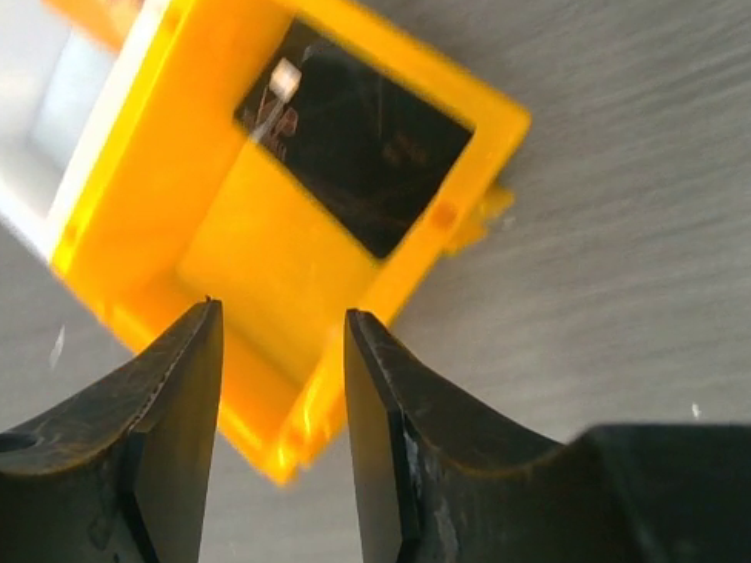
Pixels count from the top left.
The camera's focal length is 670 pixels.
How far the fingers are from the black VIP card at (365, 143) in centimeters?
11.2 centimetres
